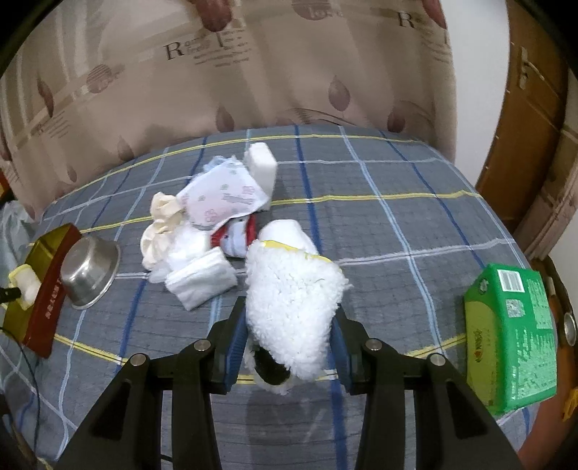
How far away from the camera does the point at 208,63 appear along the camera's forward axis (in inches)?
12.50

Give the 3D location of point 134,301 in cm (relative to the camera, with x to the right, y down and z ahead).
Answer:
(-17.5, 6.4, 20.4)

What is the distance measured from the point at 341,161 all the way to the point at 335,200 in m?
0.12

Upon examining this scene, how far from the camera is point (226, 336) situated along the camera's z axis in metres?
0.08

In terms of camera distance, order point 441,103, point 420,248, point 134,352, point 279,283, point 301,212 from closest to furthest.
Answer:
1. point 279,283
2. point 134,352
3. point 420,248
4. point 301,212
5. point 441,103

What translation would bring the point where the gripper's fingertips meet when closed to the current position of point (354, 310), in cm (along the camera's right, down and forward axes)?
(5.8, 2.1, 5.6)

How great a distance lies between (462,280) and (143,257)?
1.283ft

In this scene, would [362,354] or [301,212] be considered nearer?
[362,354]

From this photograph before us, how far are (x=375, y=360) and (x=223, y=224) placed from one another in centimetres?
20.6

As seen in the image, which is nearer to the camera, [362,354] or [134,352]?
[362,354]

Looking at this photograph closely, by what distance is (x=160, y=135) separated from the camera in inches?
16.84

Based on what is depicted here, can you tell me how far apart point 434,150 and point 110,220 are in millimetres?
693

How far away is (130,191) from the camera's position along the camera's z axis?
1.218 feet

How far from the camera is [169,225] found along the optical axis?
22.7 cm

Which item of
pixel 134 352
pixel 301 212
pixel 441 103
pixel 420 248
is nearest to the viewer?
pixel 134 352

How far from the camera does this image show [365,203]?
28.6 centimetres

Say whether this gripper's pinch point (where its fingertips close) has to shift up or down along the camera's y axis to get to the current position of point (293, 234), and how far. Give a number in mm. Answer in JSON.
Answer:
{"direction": "up", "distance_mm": 46}

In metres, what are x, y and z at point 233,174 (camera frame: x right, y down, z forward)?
(-0.062, -0.081, 0.241)

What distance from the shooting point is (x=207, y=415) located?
0.05m

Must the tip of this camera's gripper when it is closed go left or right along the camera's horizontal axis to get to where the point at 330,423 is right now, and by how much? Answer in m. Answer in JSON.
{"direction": "right", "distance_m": 0.030}

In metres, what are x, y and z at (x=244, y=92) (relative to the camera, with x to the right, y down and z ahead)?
(-0.092, -0.321, 0.381)

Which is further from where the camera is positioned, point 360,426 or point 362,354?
point 360,426

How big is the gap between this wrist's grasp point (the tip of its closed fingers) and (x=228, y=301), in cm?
9.5

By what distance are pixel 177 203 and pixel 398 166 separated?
36.2cm

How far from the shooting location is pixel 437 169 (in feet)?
1.11

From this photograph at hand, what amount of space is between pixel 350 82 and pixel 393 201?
31.4 centimetres

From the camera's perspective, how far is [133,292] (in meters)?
0.21
